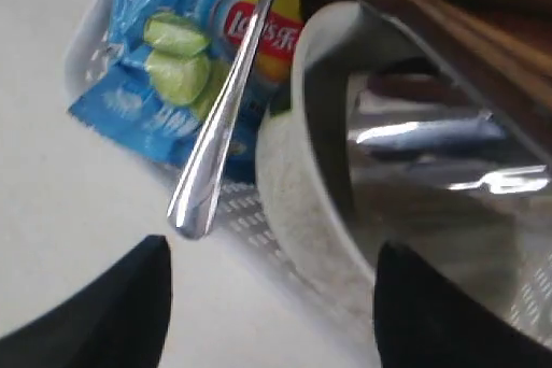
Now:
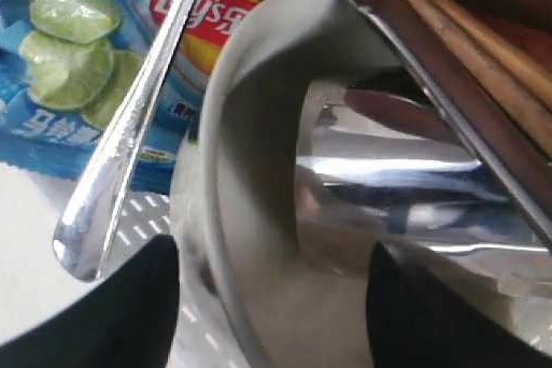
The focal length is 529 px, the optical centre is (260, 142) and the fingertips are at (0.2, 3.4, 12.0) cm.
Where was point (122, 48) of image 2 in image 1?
[214, 59]
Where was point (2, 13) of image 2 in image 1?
[128, 42]
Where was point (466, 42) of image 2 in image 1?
[462, 28]
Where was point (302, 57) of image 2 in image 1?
[341, 54]
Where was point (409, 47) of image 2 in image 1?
[423, 37]
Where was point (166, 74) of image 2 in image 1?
[249, 73]
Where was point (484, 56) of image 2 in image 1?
[477, 36]
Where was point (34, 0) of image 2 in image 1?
[148, 31]
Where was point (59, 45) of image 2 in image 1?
[173, 59]
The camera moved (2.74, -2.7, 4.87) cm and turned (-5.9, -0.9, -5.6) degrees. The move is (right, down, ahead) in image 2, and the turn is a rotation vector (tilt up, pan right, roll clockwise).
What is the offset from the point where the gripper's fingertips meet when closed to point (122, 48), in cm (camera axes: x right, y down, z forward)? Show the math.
Match in image 1: (214, 59)
Lens distortion: small
Corrected for the turn = (214, 59) rotated by (5.9, 0.9, 5.6) degrees = (233, -2)
Parallax in x = 233 - 122 = 111 px
Pixels from centre = 233 - 260 = -27 px
Depth = (focal length * move right - pixels from centre * move ahead) / parallax = (529 * 2.74 - (-27) * 4.87) / 111 = (1449.46 - (-131.49)) / 111 = 1580.95 / 111 = 14.2 cm
Right of the camera = (x - centre x) * depth / focal length = (122 - 260) * 14.2 / 529 = -3.7 cm
Down from the camera = (y - centre y) * depth / focal length = (48 - 142) * 14.2 / 529 = -2.5 cm
From the fingertips = (right, down, depth) - fingertips = (-3.7, -2.5, 14.2) - (0.2, 3.4, 12.0) = (-3.9, -5.9, 2.2) cm
Would closing now pinch that exact spot? no
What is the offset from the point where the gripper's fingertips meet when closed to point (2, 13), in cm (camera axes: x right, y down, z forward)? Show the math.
Match in image 1: (128, 42)
Lens distortion: small
Corrected for the turn = (128, 42) rotated by (5.9, 0.9, 5.6) degrees = (147, -28)
Parallax in x = 147 - 2 = 145 px
Pixels from centre = 147 - 260 = -113 px
Depth = (focal length * move right - pixels from centre * move ahead) / parallax = (529 * 2.74 - (-113) * 4.87) / 145 = (1449.46 - (-550.31)) / 145 = 1999.77 / 145 = 13.8 cm
Right of the camera = (x - centre x) * depth / focal length = (2 - 260) * 13.8 / 529 = -6.7 cm
Down from the camera = (y - centre y) * depth / focal length = (13 - 142) * 13.8 / 529 = -3.4 cm
From the fingertips = (right, down, depth) - fingertips = (-6.7, -3.4, 13.8) - (0.2, 3.4, 12.0) = (-6.9, -6.8, 1.8) cm
Would closing now pinch that exact spot? no
